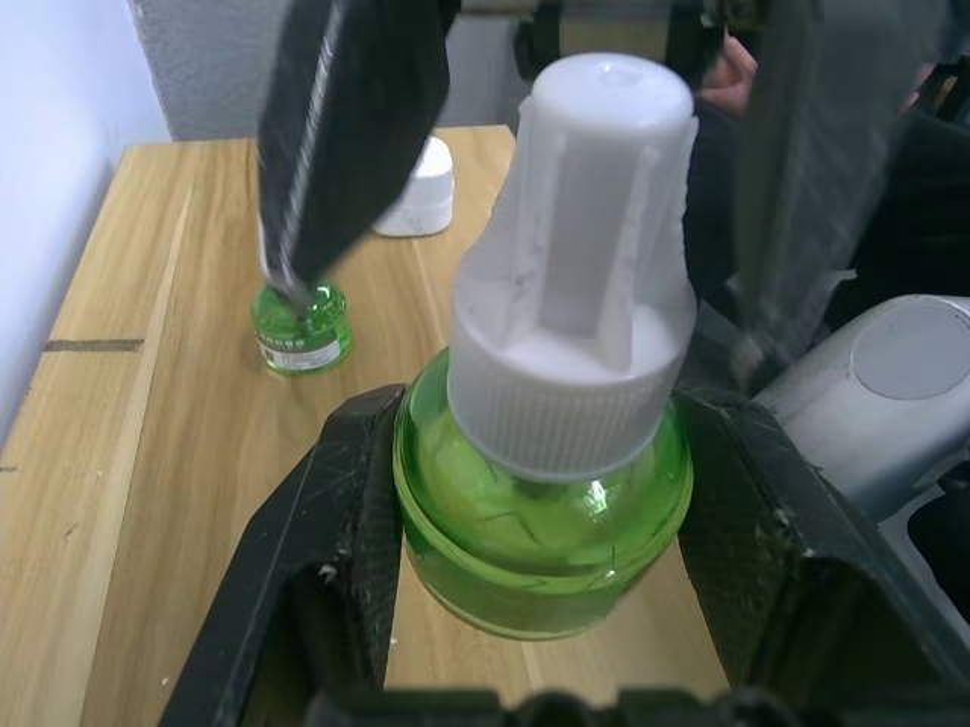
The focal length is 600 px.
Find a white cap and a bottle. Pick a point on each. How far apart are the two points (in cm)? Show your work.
White cap: at (573, 303), depth ≈ 5.6 cm
Bottle: at (543, 473), depth ≈ 6.4 cm
Gap in the image plane ≈ 1.8 cm
Depth gap = 6.4 - 5.6 = 0.8 cm
Straight-line distance = sqrt(gap in the image plane^2 + depth gap^2) = sqrt(1.8^2 + 0.8^2) = 2.0 cm
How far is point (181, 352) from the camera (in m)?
0.283
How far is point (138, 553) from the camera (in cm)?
20.9
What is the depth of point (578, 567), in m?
0.068
